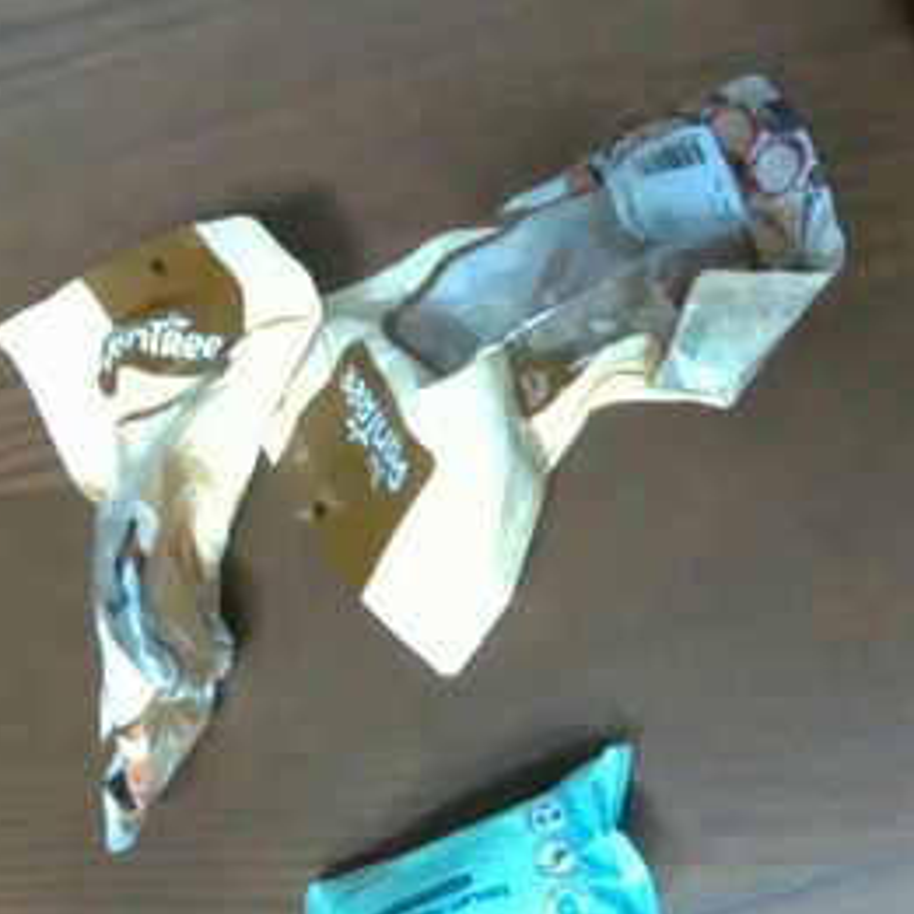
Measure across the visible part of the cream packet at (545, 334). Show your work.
Physical span ≈ 22.1 cm
Edges: (325, 549), (784, 102)
Span in the image = √((784 - 325)² + (549 - 102)²) = 641 px
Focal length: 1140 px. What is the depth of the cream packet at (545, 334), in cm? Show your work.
Distance = focal length × physical span / span in the image = 1140 × 22.1 / 641 = 39.3 cm
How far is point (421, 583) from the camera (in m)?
0.383
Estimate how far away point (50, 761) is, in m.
0.454
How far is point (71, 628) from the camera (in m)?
0.461
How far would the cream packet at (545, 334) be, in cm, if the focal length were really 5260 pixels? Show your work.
Distance = focal length × physical span / span in the image = 5260 × 22.1 / 641 = 181.4 cm
